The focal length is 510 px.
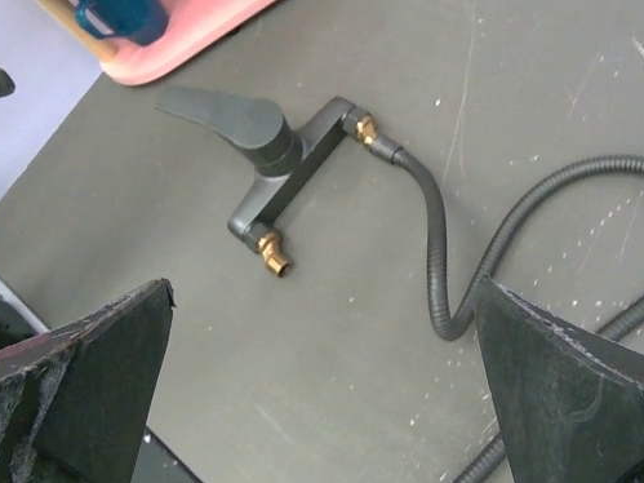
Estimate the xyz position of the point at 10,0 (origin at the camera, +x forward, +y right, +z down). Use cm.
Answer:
(67.2, -41.8, -32.4)

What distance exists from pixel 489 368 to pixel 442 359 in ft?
0.869

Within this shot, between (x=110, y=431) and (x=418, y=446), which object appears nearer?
(x=110, y=431)

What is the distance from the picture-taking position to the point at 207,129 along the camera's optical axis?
0.604m

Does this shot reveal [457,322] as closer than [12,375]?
No

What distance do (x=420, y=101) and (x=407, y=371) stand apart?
263 millimetres

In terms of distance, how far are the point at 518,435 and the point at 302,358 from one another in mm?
332

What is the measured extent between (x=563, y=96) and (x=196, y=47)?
451mm

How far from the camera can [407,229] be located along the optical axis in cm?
44.5

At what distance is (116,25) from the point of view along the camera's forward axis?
0.631 m

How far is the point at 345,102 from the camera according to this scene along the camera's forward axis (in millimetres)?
496

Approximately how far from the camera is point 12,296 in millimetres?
617

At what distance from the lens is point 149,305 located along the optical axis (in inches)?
5.14

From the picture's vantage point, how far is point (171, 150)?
0.615 meters

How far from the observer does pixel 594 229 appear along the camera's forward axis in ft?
1.251

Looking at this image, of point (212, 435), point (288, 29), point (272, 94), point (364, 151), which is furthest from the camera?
point (288, 29)

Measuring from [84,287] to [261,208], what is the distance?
24.6 cm

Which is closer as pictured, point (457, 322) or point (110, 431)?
point (110, 431)

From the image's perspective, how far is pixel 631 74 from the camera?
42.0cm

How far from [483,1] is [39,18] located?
60.3cm

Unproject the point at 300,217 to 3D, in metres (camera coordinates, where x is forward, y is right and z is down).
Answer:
(0.497, -0.021, -0.024)

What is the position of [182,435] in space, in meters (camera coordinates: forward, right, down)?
(0.452, -0.122, 0.170)

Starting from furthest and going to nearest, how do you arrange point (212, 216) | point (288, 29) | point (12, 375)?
point (288, 29) > point (212, 216) > point (12, 375)
